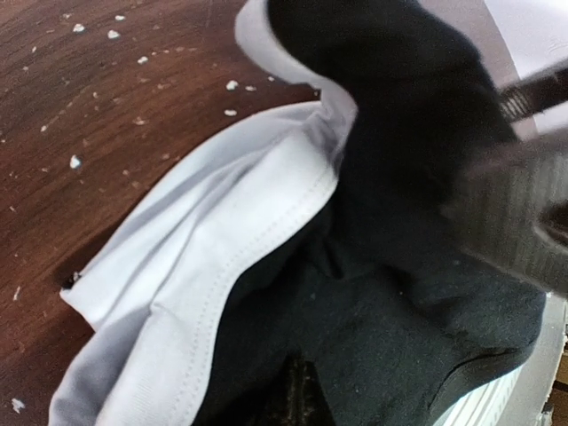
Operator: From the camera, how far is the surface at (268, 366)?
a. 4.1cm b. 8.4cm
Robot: b. 8.4cm
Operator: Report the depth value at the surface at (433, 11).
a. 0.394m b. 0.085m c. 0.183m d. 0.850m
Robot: c. 0.183m
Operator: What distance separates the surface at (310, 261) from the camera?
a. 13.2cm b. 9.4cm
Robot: b. 9.4cm
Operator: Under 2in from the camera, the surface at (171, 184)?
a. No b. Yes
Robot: a. No
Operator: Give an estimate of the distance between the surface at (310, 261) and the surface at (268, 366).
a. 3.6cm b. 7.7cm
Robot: a. 3.6cm
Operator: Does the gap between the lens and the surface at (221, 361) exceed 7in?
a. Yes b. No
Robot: b. No
